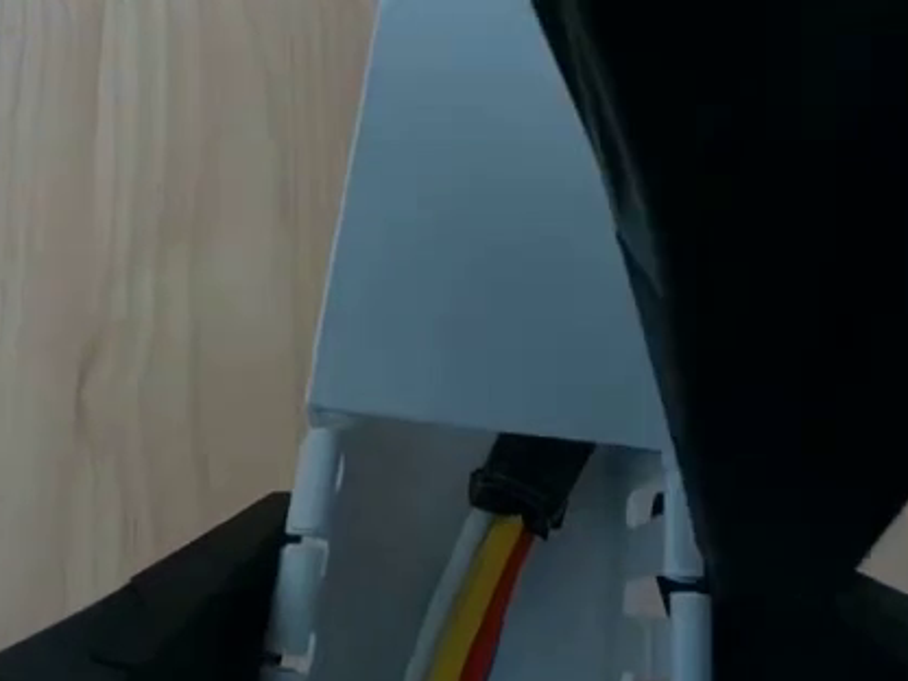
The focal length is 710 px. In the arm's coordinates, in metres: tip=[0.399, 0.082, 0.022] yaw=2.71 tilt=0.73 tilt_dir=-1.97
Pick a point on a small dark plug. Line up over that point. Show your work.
Small dark plug: pixel (524, 481)
Spot straight below the gripper: (486, 526)
Offset right in the image ≈ 0.006 m
Offset up in the image ≈ 0.007 m
Image right, in the arm's axes = (cos(yaw), sin(yaw)) = (cos(2.71), sin(2.71)) = (-0.908, 0.418)
Image up, in the arm's axes = (-sin(yaw), cos(yaw)) = (-0.418, -0.908)
Move = offset right * image right + offset up * image up = 0.006 * (-0.908, 0.418) + 0.007 * (-0.418, -0.908) = (-0.008, -0.004) m
New position = tip + move = (0.399, 0.082) + (-0.008, -0.004) = (0.391, 0.078) m
Distance to move = sqrt((-0.008)^2 + (-0.004)^2) = 0.009 m
Lined up already (within 0.02 m)? 0.009 < 0.02, so yes
